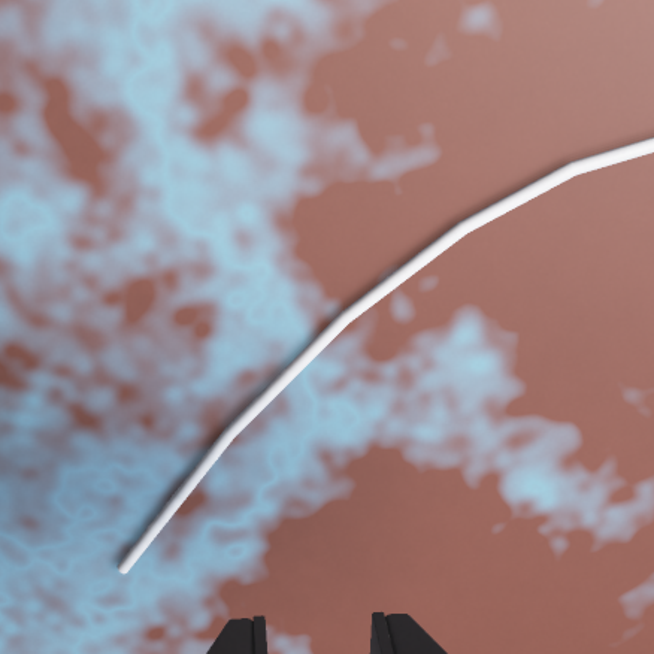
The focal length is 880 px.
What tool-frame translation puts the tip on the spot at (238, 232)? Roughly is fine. You'd move 1 centimeter left, 2 centimeters up and 10 centimeters forward.
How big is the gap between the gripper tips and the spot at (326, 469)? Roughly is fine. About 11 centimeters from the spot at (326, 469).
